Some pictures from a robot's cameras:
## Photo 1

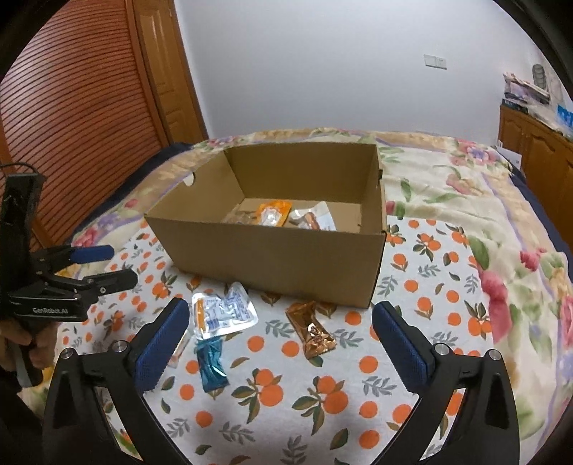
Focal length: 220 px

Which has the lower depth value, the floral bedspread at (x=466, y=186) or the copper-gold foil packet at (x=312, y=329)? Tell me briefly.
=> the copper-gold foil packet
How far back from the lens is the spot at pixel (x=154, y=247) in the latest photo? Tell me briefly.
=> Close to 42.1 cm.
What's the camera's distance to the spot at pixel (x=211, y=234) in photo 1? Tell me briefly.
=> About 23.7 cm from the camera.
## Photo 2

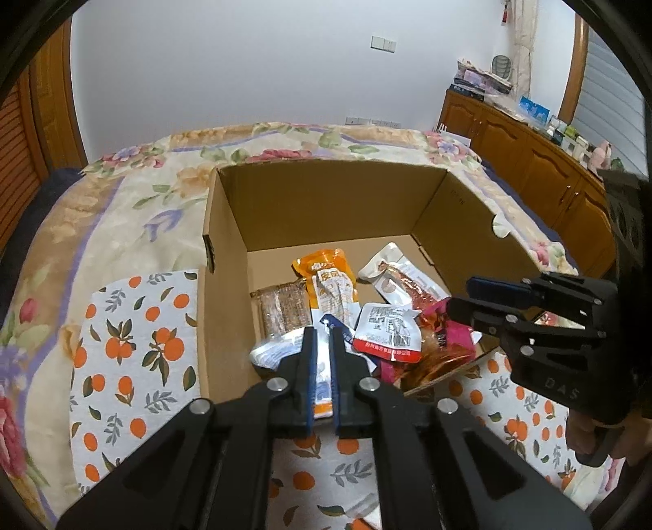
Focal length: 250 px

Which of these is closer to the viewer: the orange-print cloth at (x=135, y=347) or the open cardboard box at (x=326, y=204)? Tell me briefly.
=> It looks like the orange-print cloth is nearer.
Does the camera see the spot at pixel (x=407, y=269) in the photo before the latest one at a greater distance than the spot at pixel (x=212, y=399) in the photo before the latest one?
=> Yes
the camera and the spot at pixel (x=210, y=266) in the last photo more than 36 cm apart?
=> No
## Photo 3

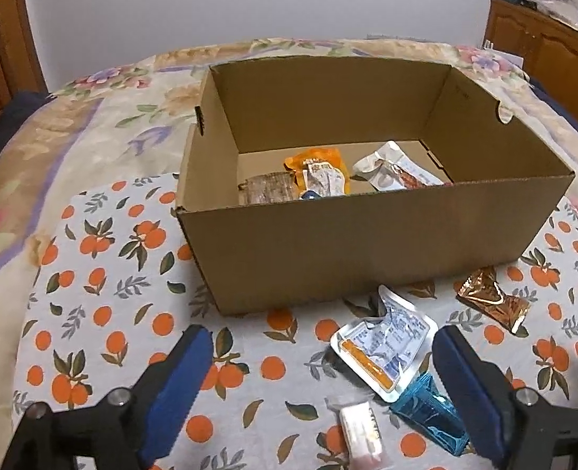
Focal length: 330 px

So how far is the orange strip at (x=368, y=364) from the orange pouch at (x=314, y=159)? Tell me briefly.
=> I get 23.9 cm.
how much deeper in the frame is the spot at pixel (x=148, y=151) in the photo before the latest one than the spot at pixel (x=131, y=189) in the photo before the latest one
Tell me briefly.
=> Around 11.2 cm, I think.
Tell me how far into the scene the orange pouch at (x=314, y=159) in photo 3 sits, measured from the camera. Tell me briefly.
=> The camera is 37.0 cm from the orange pouch at (x=314, y=159) in photo 3.
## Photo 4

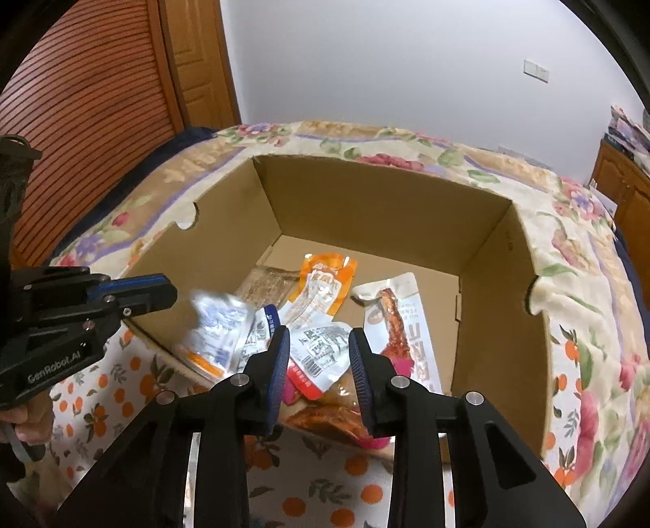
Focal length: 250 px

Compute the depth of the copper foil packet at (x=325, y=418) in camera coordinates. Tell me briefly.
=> 16.3 cm.
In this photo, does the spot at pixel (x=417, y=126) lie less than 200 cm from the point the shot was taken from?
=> Yes
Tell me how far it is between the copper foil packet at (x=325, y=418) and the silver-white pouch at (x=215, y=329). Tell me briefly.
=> Close to 13.1 cm.
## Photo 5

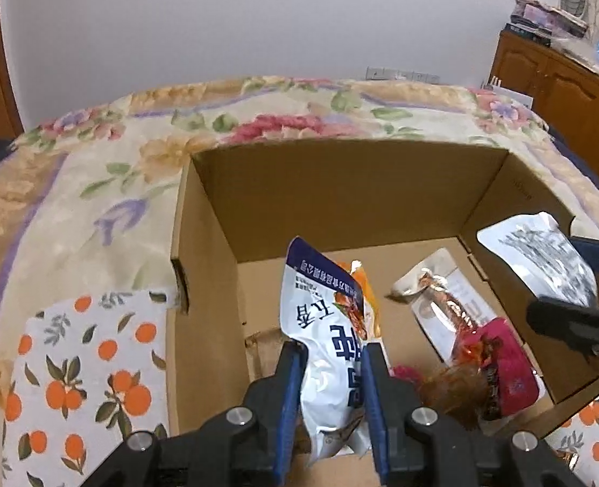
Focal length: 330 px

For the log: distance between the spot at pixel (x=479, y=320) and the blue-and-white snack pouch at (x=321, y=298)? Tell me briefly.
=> Best guess: 20.1 cm.
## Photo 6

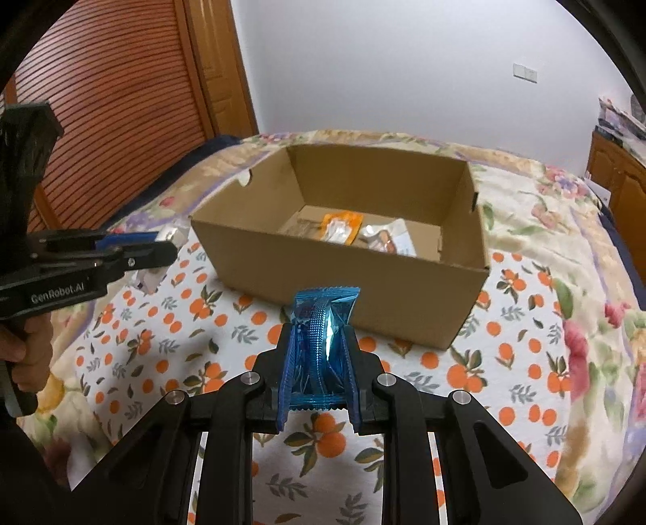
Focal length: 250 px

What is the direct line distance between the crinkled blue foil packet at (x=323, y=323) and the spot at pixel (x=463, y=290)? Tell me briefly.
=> I'd say 12.2 cm.
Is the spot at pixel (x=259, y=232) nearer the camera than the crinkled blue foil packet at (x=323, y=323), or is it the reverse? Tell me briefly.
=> The crinkled blue foil packet at (x=323, y=323).
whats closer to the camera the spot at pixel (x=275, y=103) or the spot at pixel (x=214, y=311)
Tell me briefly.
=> The spot at pixel (x=214, y=311) sits closer.
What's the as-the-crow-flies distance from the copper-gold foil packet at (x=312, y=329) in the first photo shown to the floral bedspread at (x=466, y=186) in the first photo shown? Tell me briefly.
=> Best guess: 58.5 cm.
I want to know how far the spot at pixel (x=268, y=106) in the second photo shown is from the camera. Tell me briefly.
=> It's roughly 126.3 cm from the lens.
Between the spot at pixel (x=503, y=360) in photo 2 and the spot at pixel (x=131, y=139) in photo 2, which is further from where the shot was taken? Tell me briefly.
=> The spot at pixel (x=131, y=139) in photo 2 is deeper.
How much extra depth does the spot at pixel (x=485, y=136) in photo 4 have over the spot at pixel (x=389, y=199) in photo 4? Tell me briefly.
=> That's about 83.8 cm.
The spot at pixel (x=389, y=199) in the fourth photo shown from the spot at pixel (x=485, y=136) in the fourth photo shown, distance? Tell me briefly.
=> My estimate is 144.6 cm.
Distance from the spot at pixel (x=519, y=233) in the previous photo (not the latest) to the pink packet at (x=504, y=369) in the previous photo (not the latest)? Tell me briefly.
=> Best guess: 13.2 cm.
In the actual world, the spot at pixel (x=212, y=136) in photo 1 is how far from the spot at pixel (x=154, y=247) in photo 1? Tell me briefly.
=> About 181.4 cm.
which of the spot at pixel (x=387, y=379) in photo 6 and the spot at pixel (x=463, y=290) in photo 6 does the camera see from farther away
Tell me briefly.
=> It's the spot at pixel (x=463, y=290) in photo 6.
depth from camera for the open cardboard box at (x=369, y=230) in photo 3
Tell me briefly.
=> The open cardboard box at (x=369, y=230) in photo 3 sits about 19.9 cm away.
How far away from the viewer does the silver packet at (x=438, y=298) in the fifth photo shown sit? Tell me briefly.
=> The silver packet at (x=438, y=298) in the fifth photo shown sits about 27.6 cm away.
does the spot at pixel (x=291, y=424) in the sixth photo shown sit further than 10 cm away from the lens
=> Yes
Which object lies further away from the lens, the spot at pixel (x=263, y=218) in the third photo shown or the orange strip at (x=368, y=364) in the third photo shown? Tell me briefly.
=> The orange strip at (x=368, y=364) in the third photo shown is farther.
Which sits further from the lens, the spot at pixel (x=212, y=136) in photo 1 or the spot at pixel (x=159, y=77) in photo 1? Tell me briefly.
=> The spot at pixel (x=212, y=136) in photo 1, it's more distant.
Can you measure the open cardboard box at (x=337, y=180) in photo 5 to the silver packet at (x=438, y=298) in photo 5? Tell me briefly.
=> Somewhere around 13.9 cm.
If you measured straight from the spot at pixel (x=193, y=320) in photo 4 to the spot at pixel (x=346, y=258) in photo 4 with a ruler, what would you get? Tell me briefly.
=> ~19.0 cm
